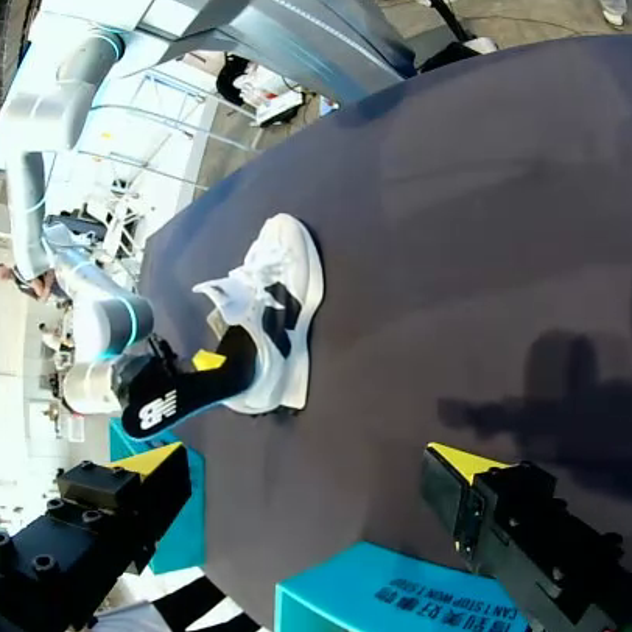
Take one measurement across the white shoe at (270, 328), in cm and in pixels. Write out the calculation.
Actual span: about 22.8 cm
Edge pixels: (249, 248), (292, 409)
Span in pixels = sqrt((292 - 249)^2 + (409 - 248)^2) = 167 px
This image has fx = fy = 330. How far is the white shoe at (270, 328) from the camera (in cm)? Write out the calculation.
Depth = focal length * actual span / span in pixels = 330 * 22.8 / 167 = 45.1 cm
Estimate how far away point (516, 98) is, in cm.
26.5
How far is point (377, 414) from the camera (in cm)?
36.7
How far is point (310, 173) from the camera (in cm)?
50.7
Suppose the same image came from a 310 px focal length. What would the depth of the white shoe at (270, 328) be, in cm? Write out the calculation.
Depth = focal length * actual span / span in pixels = 310 * 22.8 / 167 = 42.3 cm
